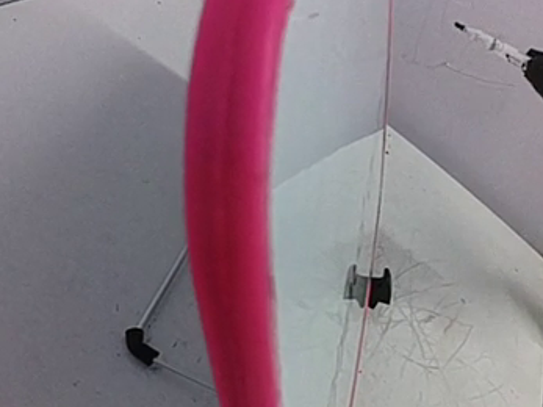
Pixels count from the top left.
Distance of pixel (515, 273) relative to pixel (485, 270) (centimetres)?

~6.6 cm

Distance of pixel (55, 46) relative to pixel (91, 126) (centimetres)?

~12.4 cm

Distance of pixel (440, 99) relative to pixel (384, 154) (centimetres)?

~13.4 cm

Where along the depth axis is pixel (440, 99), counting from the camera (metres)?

~0.698 m

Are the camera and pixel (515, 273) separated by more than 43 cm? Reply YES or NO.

YES

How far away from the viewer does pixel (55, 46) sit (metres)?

~0.490 m

